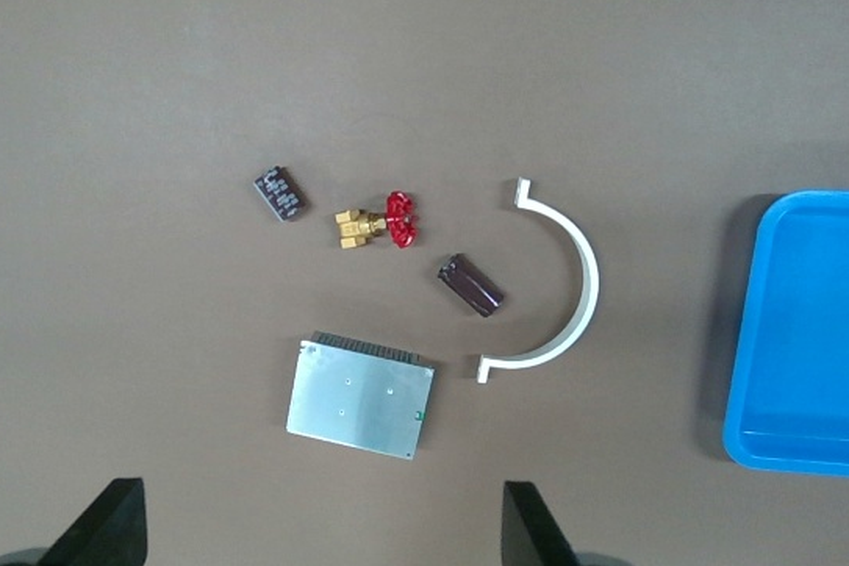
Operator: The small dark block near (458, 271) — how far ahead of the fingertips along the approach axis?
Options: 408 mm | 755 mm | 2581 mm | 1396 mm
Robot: 408 mm
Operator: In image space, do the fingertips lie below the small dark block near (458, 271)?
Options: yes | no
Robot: yes
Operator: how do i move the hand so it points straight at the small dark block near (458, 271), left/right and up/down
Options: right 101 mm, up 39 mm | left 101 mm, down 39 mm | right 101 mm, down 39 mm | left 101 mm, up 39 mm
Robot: right 101 mm, up 39 mm
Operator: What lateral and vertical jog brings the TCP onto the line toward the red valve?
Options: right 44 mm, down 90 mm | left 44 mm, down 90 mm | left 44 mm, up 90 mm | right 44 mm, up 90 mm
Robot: right 44 mm, up 90 mm
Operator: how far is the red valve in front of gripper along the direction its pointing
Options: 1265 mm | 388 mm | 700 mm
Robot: 388 mm
